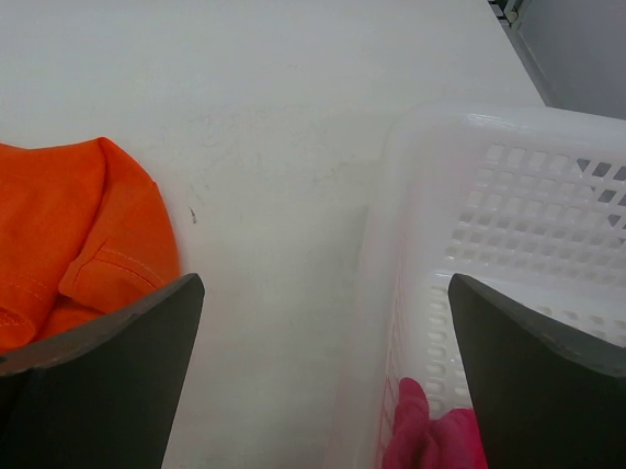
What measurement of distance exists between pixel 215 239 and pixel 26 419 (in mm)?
207

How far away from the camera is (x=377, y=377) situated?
0.467 ft

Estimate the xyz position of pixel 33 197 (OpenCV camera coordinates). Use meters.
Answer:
(-0.169, -0.022, 0.263)

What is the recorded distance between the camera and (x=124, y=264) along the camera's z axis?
210 mm

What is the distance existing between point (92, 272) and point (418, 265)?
178 millimetres

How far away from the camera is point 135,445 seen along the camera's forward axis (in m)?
0.102

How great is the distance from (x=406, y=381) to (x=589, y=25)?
37.9 centimetres

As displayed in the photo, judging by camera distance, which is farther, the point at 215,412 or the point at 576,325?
the point at 576,325

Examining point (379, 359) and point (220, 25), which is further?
point (220, 25)

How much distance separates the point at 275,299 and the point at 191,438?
3.32 inches

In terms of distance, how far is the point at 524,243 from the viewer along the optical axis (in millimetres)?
250

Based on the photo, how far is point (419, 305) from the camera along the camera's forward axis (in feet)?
0.829

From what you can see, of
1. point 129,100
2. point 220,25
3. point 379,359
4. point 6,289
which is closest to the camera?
point 379,359

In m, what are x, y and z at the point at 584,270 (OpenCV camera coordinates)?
(0.165, 0.022, 0.252)

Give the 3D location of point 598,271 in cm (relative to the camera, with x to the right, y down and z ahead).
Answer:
(17.3, 2.2, 25.1)

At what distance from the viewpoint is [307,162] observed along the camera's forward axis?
0.313 metres

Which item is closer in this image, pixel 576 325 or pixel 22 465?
pixel 22 465

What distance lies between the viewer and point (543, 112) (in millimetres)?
211

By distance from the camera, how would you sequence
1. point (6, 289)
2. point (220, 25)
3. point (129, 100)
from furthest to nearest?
point (220, 25) > point (129, 100) > point (6, 289)

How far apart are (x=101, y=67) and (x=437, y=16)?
32.1cm

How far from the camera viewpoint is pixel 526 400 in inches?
3.66

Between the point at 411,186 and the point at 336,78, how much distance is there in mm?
210

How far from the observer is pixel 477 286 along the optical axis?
0.132 meters
